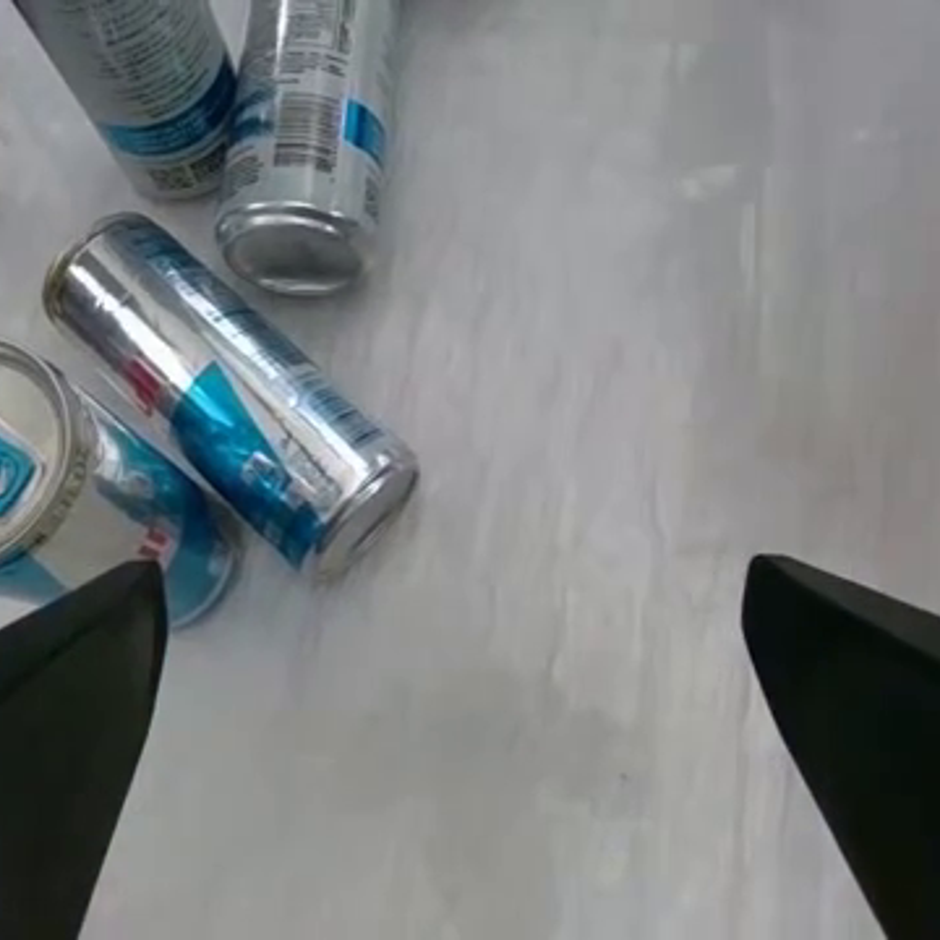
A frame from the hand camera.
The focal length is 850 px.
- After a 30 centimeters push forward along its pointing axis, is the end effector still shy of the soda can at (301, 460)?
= nope
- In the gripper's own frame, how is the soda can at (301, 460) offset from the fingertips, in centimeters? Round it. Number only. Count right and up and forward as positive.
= -3, -3, 14
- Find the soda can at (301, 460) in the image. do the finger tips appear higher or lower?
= lower
